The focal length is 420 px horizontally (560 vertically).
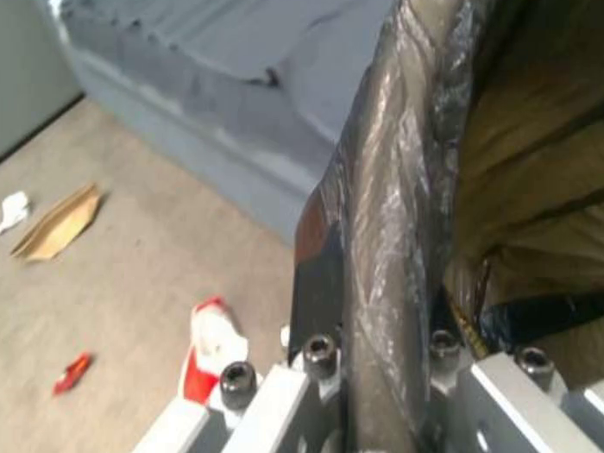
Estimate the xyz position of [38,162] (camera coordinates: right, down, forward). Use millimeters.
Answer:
(-783, -142, 1278)

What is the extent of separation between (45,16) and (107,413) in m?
1.058

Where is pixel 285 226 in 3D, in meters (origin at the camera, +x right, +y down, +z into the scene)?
(-0.031, 0.001, 0.779)

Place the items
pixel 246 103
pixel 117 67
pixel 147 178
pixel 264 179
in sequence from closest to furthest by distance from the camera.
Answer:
pixel 246 103, pixel 264 179, pixel 117 67, pixel 147 178

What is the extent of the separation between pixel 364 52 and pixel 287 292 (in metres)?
0.357

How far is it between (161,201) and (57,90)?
735mm

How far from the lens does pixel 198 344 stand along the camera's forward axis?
0.646m

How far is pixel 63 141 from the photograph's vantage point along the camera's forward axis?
4.335 ft

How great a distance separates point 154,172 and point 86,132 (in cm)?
38.8

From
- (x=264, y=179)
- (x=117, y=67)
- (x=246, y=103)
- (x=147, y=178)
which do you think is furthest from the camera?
(x=147, y=178)

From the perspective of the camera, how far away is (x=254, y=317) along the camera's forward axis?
2.346 feet

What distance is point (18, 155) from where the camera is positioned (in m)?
1.346

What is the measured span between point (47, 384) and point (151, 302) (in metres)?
0.201

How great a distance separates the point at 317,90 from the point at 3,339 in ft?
2.582

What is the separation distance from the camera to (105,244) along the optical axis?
37.55 inches

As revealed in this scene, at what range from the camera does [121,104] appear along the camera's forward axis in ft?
3.714

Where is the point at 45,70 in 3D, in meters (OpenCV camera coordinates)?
(-0.842, -0.384, 1.413)

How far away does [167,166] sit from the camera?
1.081 metres

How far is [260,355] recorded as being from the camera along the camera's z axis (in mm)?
669

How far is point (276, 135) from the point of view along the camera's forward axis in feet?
1.714

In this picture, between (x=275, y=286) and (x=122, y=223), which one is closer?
(x=275, y=286)

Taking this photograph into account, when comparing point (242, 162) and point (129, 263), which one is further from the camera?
point (129, 263)

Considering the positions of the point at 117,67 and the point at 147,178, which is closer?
the point at 117,67
